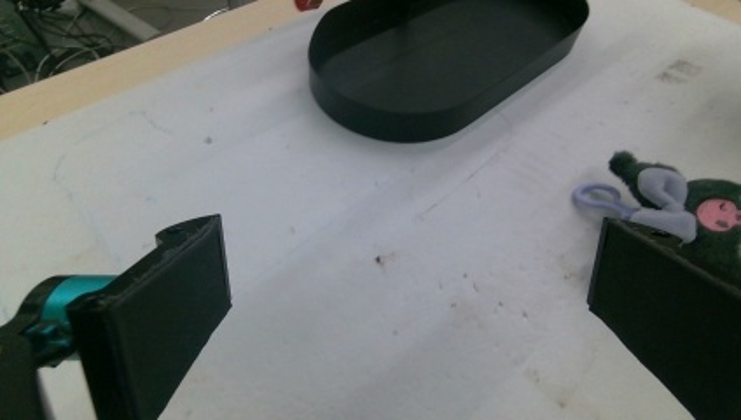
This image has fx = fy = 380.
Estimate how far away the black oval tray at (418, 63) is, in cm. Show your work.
Actual span: about 20.2 cm
Edges: (311, 70), (544, 70)
Span in pixels = 544 - 311 = 233 px
Distance = focal length * actual span / span in pixels = 380 * 20.2 / 233 = 32.9 cm
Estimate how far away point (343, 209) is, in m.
0.248
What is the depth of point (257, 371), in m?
0.190
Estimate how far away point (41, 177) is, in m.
0.250
